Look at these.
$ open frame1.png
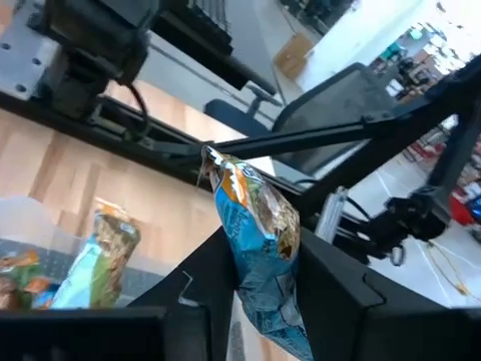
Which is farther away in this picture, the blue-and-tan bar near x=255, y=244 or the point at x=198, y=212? The point at x=198, y=212
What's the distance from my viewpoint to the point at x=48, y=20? 26.6 cm
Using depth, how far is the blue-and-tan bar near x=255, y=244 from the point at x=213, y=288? 2.0 cm
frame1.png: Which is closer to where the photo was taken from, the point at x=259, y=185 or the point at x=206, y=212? The point at x=259, y=185
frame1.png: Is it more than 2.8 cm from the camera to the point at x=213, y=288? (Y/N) Y
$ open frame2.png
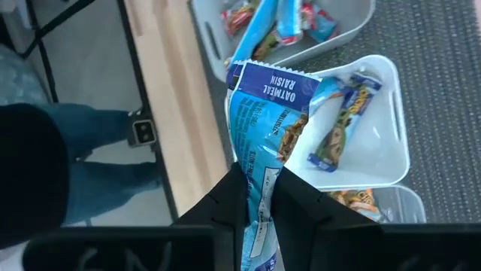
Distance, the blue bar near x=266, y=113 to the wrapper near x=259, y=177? 2.3 cm
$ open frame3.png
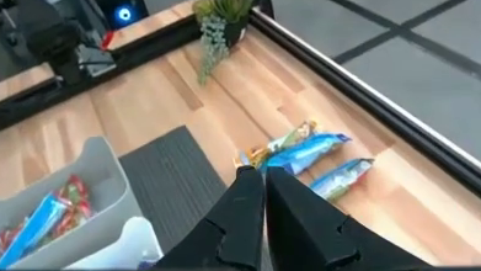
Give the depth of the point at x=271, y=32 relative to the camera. 76.1 cm
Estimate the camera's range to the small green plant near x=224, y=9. 71.8 cm
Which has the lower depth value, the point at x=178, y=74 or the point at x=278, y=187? The point at x=278, y=187
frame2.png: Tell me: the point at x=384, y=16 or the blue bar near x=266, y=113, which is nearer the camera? The blue bar near x=266, y=113
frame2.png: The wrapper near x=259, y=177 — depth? 8.9 cm
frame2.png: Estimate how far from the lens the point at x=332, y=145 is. 32.2 cm
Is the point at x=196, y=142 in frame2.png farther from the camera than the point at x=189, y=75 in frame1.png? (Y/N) N
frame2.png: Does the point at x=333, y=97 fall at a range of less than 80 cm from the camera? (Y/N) Y
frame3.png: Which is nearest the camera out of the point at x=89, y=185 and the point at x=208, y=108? The point at x=89, y=185
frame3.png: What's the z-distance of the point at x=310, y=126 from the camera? 55.7 cm
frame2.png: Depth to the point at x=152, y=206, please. 150.2 cm
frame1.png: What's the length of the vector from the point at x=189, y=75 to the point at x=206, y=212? 210.6 cm
